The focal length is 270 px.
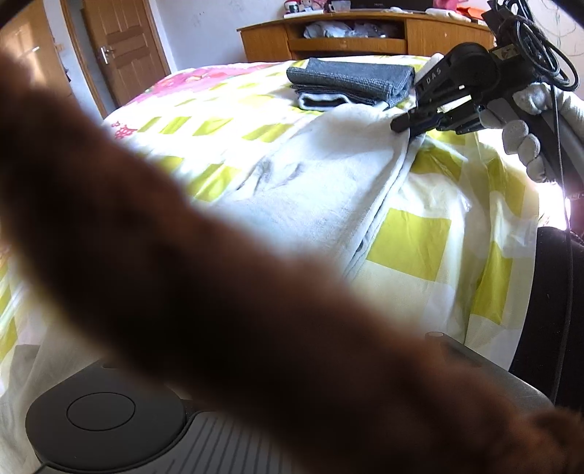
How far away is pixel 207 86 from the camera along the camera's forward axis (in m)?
0.629

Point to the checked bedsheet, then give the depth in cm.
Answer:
(412, 248), 18.4 cm

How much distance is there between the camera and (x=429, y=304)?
0.155m

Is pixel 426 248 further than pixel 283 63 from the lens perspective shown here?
No

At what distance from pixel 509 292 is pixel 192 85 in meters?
0.911

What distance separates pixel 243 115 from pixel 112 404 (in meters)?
0.438

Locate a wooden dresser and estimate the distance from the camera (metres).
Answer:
(364, 37), 0.929 metres

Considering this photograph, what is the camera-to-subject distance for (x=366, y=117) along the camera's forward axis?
0.992ft

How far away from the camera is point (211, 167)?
309 millimetres

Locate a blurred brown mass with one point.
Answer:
[182, 274]

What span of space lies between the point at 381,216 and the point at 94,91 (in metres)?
2.920

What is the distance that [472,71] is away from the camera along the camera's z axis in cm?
16.3

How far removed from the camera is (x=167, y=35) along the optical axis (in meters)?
2.037

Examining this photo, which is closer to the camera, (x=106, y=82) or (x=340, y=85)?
(x=340, y=85)

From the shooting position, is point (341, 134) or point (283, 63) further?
point (283, 63)

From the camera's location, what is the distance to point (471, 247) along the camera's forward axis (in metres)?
0.175

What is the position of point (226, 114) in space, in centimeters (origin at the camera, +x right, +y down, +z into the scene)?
(-11.2, -23.3, 41.3)

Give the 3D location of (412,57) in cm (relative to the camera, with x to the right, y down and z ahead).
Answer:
(32.9, -52.8, 54.9)

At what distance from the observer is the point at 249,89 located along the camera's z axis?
0.515 meters

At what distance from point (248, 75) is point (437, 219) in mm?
694
